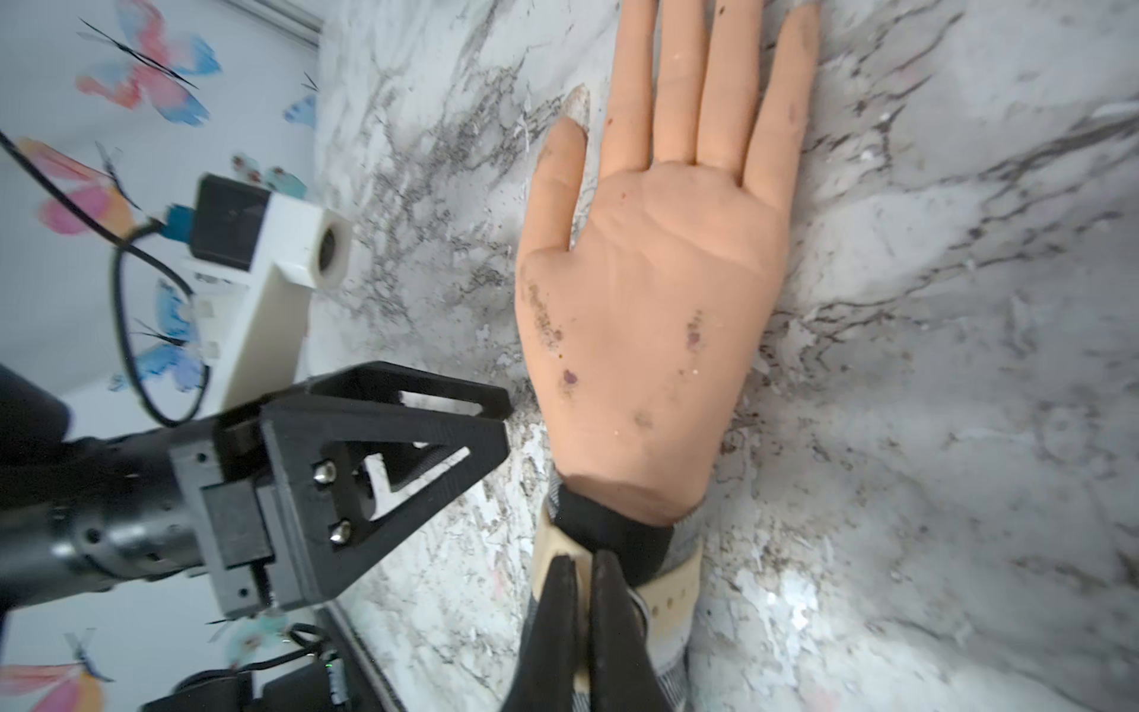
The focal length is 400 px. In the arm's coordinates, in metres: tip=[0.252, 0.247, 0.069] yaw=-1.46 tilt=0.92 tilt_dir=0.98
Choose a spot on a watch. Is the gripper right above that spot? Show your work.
Watch: at (672, 592)
Going straight down, the gripper lands at: (703, 520)
Offset right in the image ≈ 0.010 m (measured in the arm's xy plane; from this camera angle, the point appears left of the landing spot)
Offset up in the image ≈ -0.007 m
Image right, in the arm's axes = (cos(yaw), sin(yaw)) = (cos(-1.46), sin(-1.46)) = (0.111, -0.994)
Image up, in the arm's axes = (-sin(yaw), cos(yaw)) = (0.994, 0.111)
Move = offset right × image right + offset up × image up = 0.010 × (0.111, -0.994) + (-0.007) × (0.994, 0.111) = (-0.006, -0.011) m
New position = tip + move = (0.252, 0.247) + (-0.006, -0.011) = (0.246, 0.236) m
Length of the move = √((-0.006)² + (-0.011)²) = 0.013 m
Lined up (within 0.02 m)? 0.013 < 0.02, so yes
